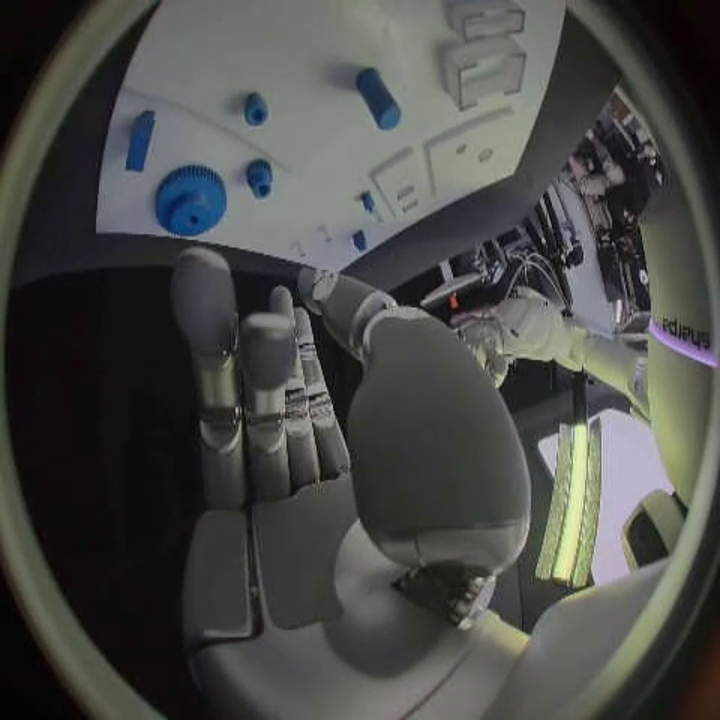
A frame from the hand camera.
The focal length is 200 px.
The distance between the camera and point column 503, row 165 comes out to eight inches.
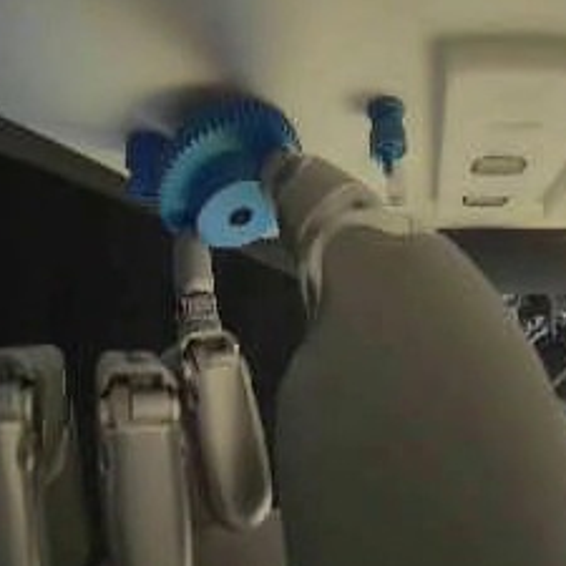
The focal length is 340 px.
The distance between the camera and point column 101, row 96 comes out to four inches.
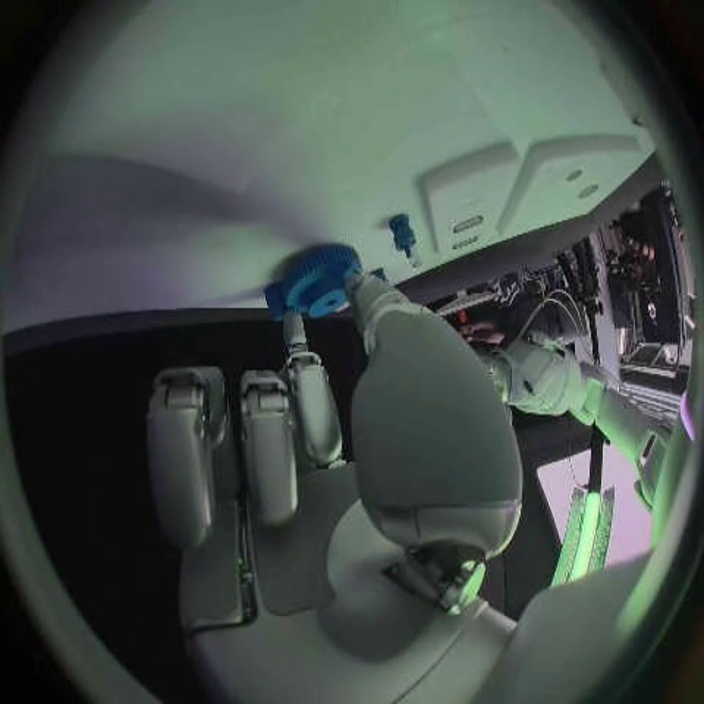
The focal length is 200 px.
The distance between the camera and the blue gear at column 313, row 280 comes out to five inches.
